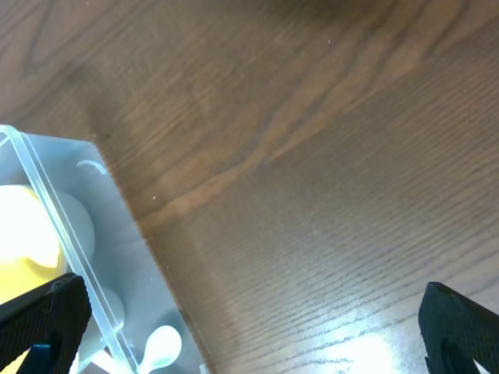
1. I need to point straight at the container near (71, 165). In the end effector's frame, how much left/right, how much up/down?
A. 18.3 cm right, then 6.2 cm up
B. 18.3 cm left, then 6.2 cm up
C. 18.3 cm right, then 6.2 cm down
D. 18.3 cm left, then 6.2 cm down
D
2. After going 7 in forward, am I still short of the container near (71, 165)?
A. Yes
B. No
A
